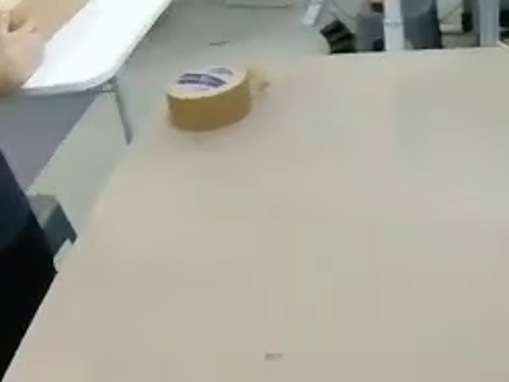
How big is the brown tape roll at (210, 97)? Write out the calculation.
Real size ≈ 11.0 cm
Edges: (167, 98), (253, 98)
Size in the image = 253 - 167 = 86 px
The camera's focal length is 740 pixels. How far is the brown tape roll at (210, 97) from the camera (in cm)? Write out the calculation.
Depth = focal length × real size / size in the image = 740 × 11.0 / 86 = 94.7 cm
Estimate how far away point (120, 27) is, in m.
1.308
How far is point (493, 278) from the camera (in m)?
0.652
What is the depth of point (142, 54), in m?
3.632
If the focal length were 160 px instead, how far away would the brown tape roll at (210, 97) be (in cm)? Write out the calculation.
Depth = focal length × real size / size in the image = 160 × 11.0 / 86 = 20.5 cm
